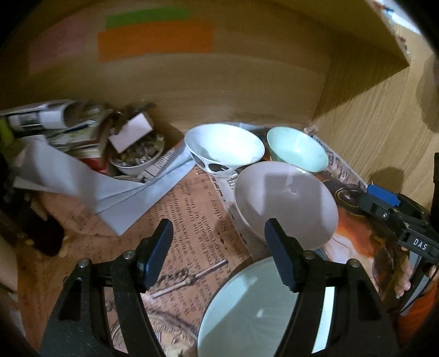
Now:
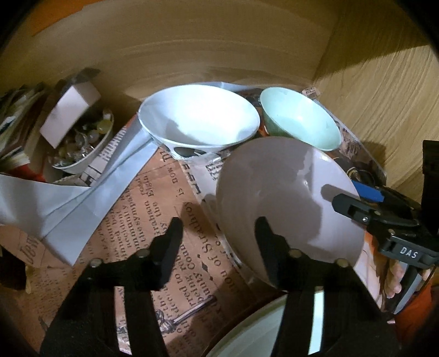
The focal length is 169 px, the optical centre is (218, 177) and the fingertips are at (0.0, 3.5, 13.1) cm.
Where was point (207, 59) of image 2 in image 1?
[231, 105]
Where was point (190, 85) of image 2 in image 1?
[218, 124]
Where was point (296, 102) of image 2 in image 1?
[295, 138]
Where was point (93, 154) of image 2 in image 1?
[150, 163]
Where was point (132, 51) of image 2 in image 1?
[179, 95]
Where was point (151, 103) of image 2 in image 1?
[192, 133]
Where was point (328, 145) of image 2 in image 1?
[318, 169]
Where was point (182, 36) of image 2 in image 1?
[214, 87]
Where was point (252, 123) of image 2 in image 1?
[259, 152]
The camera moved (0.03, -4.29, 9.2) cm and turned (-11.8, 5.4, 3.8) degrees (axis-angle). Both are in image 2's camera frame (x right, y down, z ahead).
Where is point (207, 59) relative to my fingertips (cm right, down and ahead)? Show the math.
Same point in image 1: (231, 105)
Lens distortion: too large to triangulate
Depth by eye: about 21.0 cm
Right of the camera: about -1.7 cm
Down from the camera: about -17.8 cm
From the fingertips = (right, down, depth) - fingertips = (-1.7, -17.8, 21.0) - (0.0, 3.5, 13.1) = (-1.7, -21.3, 7.9) cm
Would the fingertips close on that exact spot? no
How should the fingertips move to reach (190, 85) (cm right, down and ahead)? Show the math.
Same point in image 1: (218, 124)
Lens distortion: too large to triangulate
Depth by eye: about 22.3 cm
Right of the camera: about -4.3 cm
Down from the camera: about -13.6 cm
From the fingertips = (right, down, depth) - fingertips = (-4.3, -13.6, 22.3) - (0.0, 3.5, 13.1) = (-4.3, -17.1, 9.2) cm
Would the fingertips close on that exact spot? no
